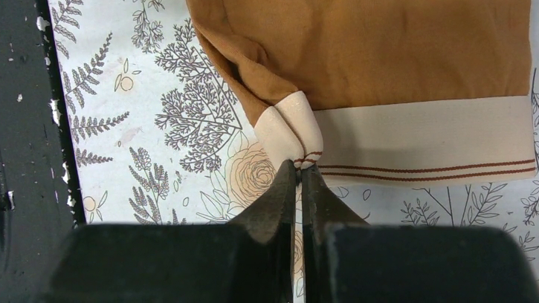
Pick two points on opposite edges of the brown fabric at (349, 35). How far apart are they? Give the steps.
Actual size ≈ 15.4 cm
Opposite edges: (199, 35), (528, 35)
Apparent size = 528 - 199 = 329 px
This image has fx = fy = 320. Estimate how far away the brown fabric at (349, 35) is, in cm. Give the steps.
Depth = focal length · actual size / apparent size = 320 · 15.4 / 329 = 15.0 cm
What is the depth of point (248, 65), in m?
0.148
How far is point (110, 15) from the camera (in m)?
0.170
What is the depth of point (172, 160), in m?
0.175
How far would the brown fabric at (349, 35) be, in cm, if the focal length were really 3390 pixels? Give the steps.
Depth = focal length · actual size / apparent size = 3390 · 15.4 / 329 = 158.7 cm
